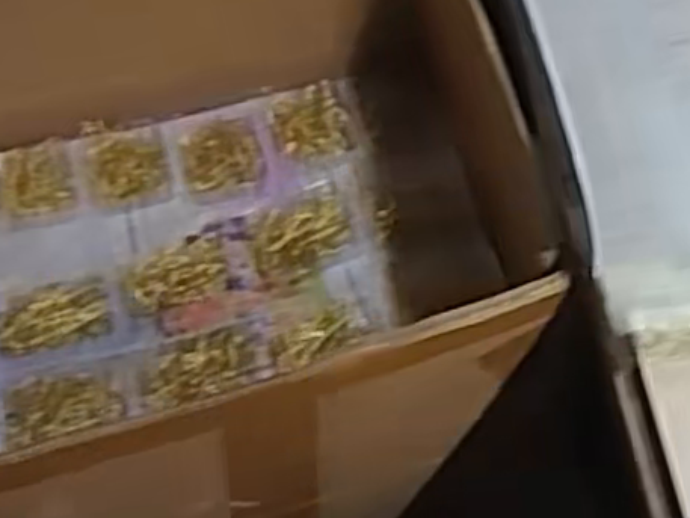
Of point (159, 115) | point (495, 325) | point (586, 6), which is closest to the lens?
point (495, 325)

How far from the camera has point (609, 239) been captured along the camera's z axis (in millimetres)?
492

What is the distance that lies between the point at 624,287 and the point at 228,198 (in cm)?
35.8

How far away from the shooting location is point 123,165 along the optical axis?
773mm

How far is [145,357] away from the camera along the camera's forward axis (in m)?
0.704

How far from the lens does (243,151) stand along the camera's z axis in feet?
2.553

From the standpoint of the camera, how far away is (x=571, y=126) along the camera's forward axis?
526 millimetres

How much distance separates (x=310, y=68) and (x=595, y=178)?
32.3cm

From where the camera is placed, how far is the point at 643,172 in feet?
1.666

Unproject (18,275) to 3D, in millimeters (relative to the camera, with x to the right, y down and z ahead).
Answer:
(-217, 11, 730)

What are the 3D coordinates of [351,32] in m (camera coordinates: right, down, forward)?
(0.005, -0.159, 0.753)

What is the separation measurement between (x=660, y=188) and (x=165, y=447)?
0.261 meters

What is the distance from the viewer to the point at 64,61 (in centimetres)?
73.5

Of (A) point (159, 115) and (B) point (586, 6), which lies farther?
(A) point (159, 115)

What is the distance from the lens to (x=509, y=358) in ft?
1.774

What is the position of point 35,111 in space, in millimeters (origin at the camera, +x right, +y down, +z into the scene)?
(-217, -104, 769)

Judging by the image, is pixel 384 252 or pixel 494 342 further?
pixel 384 252

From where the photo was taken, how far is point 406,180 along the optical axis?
0.777 m

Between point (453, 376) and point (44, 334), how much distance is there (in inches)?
12.08

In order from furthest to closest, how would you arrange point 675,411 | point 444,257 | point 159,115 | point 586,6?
point 159,115 > point 444,257 > point 586,6 > point 675,411

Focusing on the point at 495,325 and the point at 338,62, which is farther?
the point at 338,62

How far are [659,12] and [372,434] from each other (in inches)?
10.45

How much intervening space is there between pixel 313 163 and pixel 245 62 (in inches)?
3.40
